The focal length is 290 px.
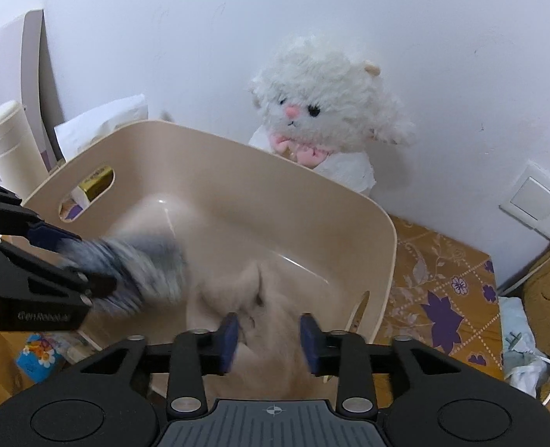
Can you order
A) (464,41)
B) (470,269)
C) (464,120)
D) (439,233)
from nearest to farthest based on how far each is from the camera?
(464,41)
(464,120)
(470,269)
(439,233)

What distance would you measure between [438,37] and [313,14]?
14.3cm

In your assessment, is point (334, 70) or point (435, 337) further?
point (435, 337)

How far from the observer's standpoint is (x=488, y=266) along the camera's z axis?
0.378 meters

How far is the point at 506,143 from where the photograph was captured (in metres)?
0.278

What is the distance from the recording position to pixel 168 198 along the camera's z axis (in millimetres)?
366

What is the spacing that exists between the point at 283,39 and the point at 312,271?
280 millimetres

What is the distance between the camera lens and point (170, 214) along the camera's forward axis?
36.0 cm

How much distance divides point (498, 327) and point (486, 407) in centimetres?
38.8

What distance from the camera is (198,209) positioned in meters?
0.358

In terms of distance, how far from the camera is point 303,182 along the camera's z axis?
275 mm

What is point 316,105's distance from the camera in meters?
0.251

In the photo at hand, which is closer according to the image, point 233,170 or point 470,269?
point 233,170

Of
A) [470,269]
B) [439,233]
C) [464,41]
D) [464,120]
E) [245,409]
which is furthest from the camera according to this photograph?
[439,233]

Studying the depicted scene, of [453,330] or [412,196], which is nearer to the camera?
[453,330]

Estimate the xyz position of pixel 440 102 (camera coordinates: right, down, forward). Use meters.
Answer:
(0.198, -0.151, 0.287)

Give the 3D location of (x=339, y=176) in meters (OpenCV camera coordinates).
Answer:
(0.063, -0.047, 0.277)

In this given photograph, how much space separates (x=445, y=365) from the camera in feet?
0.216

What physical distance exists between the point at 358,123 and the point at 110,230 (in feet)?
1.002

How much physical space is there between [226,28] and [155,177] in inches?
8.45

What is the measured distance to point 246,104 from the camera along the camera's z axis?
384 mm

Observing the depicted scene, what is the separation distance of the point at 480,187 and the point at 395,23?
24.9 centimetres

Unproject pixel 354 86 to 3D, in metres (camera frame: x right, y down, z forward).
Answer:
(0.071, -0.127, 0.237)
